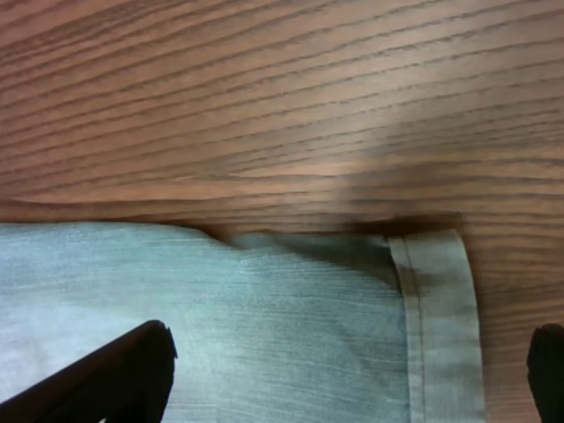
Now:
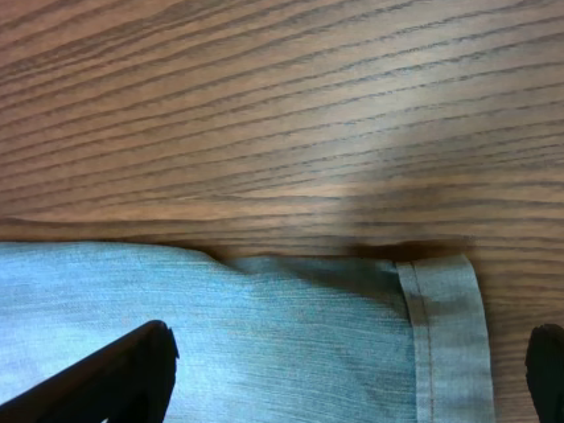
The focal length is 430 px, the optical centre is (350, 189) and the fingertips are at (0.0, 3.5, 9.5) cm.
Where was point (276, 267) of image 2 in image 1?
[271, 242]
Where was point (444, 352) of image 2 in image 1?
[434, 322]
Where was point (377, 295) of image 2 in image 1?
[369, 268]
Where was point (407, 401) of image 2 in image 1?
[399, 369]
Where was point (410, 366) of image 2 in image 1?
[401, 336]
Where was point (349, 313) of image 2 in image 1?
[342, 286]
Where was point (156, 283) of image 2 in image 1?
[154, 261]
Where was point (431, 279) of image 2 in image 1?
[422, 252]
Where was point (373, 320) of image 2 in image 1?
[365, 292]
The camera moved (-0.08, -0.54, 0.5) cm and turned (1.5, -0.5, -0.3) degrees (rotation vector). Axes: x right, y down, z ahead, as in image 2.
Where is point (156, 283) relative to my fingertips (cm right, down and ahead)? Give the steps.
In image 1: (154, 261)
Lens distortion: small
With the camera's turn undone = (154, 261) rotated by (-1.5, 0.5, 0.3) degrees = (157, 271)
Shift in y = 271 - 283 = -12 px
Pixels from centre = 271 - 189 = 82 px
Depth = (focal length × move down - pixels from centre × move ahead) / shift = (430 × (-0.54) - 82 × 0.5) / (-12) = (-232.2 - 41) / (-12) = -273.2 / (-12) = 22.8 cm
Right of the camera = (x - centre x) × depth / focal length = (156 - 350) × 22.8 / 430 = -10.3 cm
Down from the camera = (y - centre y) × depth / focal length = (283 - 189) × 22.8 / 430 = 5.0 cm
Offset = (right, down, depth) - fingertips = (-10.3, 5.0, 22.8) - (0.0, 3.5, 9.5) = (-10.3, 1.5, 13.3) cm
Between the fingers? no
